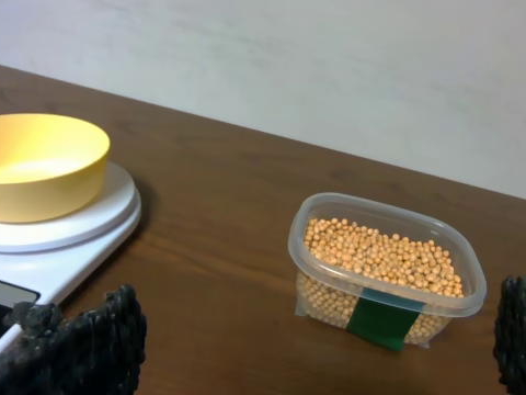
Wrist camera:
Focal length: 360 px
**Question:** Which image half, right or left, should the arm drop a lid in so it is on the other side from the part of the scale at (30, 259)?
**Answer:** right

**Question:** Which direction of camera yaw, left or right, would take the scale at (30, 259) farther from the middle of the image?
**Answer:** right

